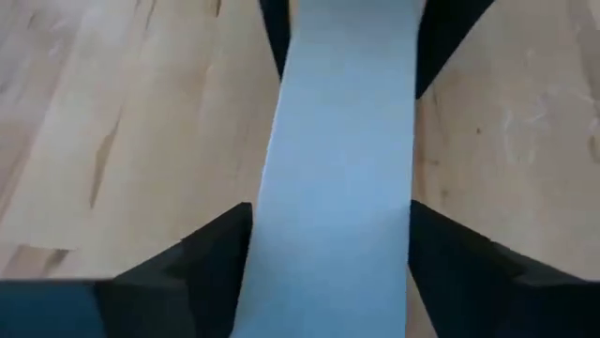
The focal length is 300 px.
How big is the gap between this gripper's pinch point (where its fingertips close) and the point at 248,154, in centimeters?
6.6

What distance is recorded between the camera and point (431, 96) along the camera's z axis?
0.17m

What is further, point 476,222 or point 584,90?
point 584,90

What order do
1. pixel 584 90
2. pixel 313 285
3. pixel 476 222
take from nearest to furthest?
pixel 313 285, pixel 476 222, pixel 584 90

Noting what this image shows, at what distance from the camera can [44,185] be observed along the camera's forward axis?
15.5cm

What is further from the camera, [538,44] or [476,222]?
[538,44]

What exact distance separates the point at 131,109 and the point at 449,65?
0.18 metres

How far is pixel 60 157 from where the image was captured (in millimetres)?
161

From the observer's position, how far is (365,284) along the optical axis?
0.09 metres

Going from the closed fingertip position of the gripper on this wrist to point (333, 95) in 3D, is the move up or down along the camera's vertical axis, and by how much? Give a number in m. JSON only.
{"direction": "up", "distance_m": 0.045}

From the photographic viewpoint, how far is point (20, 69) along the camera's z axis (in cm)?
18.0

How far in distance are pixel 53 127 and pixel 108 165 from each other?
4.2cm

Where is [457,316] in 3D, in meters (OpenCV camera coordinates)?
(0.040, 0.037, 0.076)

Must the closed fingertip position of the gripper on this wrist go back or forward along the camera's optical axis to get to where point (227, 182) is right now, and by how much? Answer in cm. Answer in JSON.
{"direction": "forward", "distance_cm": 4.5}

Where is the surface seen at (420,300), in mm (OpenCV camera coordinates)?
(55, 58, 135)

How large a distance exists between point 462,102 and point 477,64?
0.03 metres

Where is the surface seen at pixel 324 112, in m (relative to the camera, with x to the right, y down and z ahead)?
(0.010, -0.020, 0.107)

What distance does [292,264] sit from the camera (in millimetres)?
91

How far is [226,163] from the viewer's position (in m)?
0.16

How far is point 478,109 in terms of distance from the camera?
0.541 feet

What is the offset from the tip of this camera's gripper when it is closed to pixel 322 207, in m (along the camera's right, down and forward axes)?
(-0.002, -0.007, -0.012)

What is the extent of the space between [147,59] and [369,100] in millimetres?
141

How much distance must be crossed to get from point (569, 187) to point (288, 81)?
5.86 inches

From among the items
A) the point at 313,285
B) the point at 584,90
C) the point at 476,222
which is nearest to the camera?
the point at 313,285

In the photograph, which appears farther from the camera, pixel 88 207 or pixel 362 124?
pixel 88 207

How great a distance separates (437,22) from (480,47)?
0.08m

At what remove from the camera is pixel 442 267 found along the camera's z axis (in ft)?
0.27
